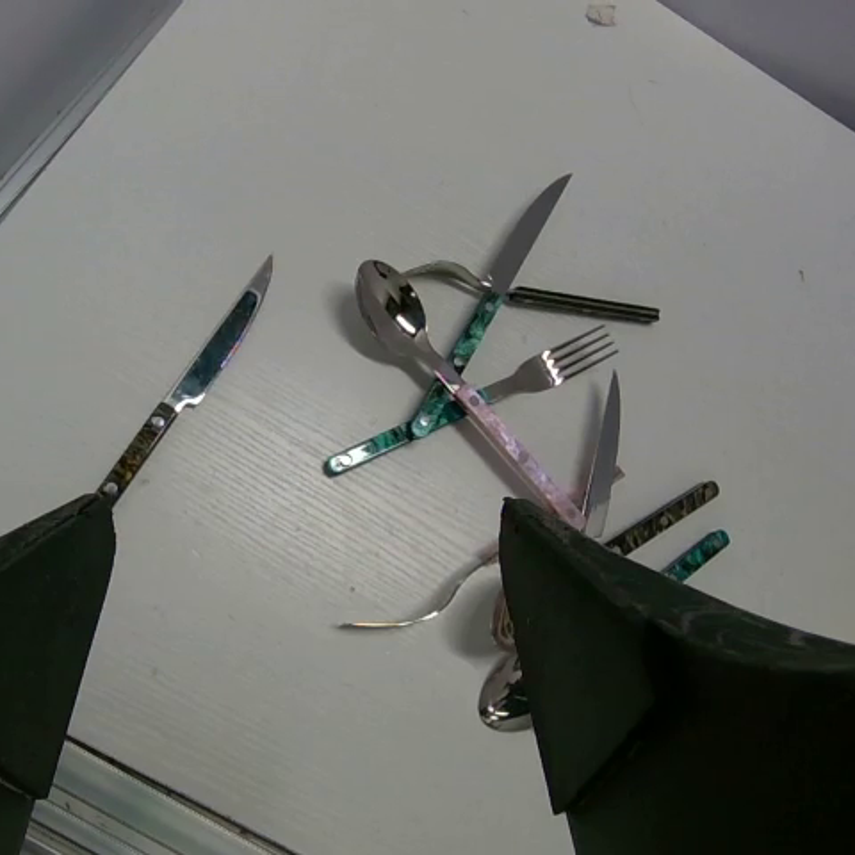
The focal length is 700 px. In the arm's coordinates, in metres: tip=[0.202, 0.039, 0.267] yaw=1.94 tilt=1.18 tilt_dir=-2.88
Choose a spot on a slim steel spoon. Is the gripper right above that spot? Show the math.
Slim steel spoon: pixel (390, 307)
Spot straight below the gripper: (205, 587)
Offset right in the image ≈ 0.097 m
Offset up in the image ≈ 0.161 m
Image right, in the arm's axes = (cos(yaw), sin(yaw)) = (cos(1.94), sin(1.94)) = (-0.361, 0.933)
Image up, in the arm's axes = (-sin(yaw), cos(yaw)) = (-0.933, -0.361)
Move = offset right · image right + offset up · image up = 0.097 · (-0.361, 0.933) + 0.161 · (-0.933, -0.361) = (-0.185, 0.032) m
Goal = tip + move = (0.202, 0.039) + (-0.185, 0.032) = (0.017, 0.071) m
Distance to move = √((-0.185)² + 0.032²) = 0.188 m
Lined up (within 0.02 m)? 0.188 ≥ 0.02, so no
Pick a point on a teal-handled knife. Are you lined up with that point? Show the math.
Teal-handled knife: pixel (517, 244)
Spot straight below the gripper: (205, 587)
Offset right in the image ≈ 0.202 m
Offset up in the image ≈ 0.237 m
Image right, in the arm's axes = (cos(yaw), sin(yaw)) = (cos(1.94), sin(1.94)) = (-0.361, 0.933)
Image up, in the arm's axes = (-sin(yaw), cos(yaw)) = (-0.933, -0.361)
Move = offset right · image right + offset up · image up = 0.202 · (-0.361, 0.933) + 0.237 · (-0.933, -0.361) = (-0.294, 0.103) m
Goal = tip + move = (0.202, 0.039) + (-0.294, 0.103) = (-0.092, 0.142) m
Distance to move = √((-0.294)² + 0.103²) = 0.312 m
Lined up (within 0.02 m)? 0.312 ≥ 0.02, so no
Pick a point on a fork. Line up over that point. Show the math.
Fork: pixel (561, 364)
Spot straight below the gripper: (205, 587)
Offset right in the image ≈ 0.233 m
Offset up in the image ≈ 0.153 m
Image right, in the arm's axes = (cos(yaw), sin(yaw)) = (cos(1.94), sin(1.94)) = (-0.361, 0.933)
Image up, in the arm's axes = (-sin(yaw), cos(yaw)) = (-0.933, -0.361)
Move = offset right · image right + offset up · image up = 0.233 · (-0.361, 0.933) + 0.153 · (-0.933, -0.361) = (-0.227, 0.162) m
Goal = tip + move = (0.202, 0.039) + (-0.227, 0.162) = (-0.025, 0.201) m
Distance to move = √((-0.227)² + 0.162²) = 0.279 m
Already lined up (within 0.02 m)? 0.279 ≥ 0.02, so no
